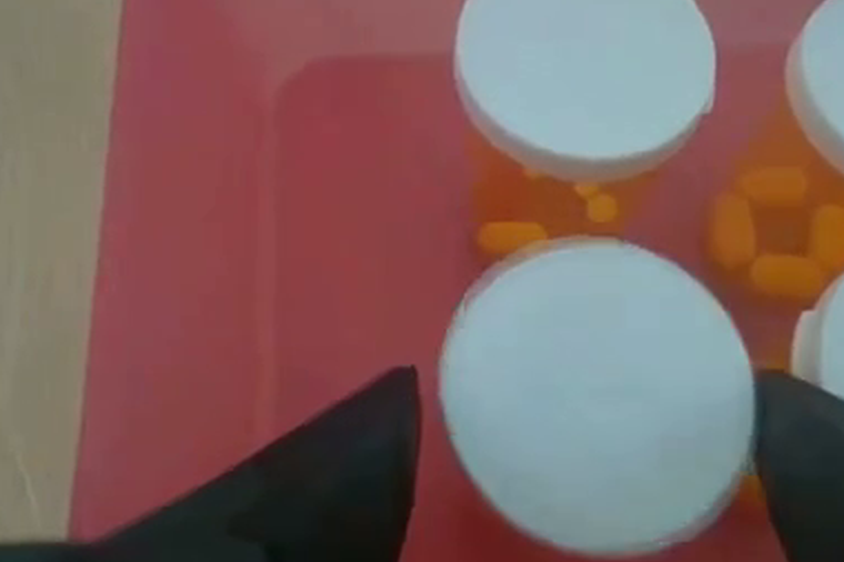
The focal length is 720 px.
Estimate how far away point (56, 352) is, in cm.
16.2
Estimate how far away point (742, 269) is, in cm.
17.4
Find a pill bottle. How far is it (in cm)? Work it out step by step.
Location: (585, 49)
Endpoints: (464, 109), (713, 78)
Span in pixels = sqrt((713 - 464)**2 + (109 - 78)**2) = 251 px
Real span ~ 4.2 cm
Depth = focal length * real span / span in pixels = 720 * 4.2 / 251 = 12.0 cm
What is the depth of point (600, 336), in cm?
10.5
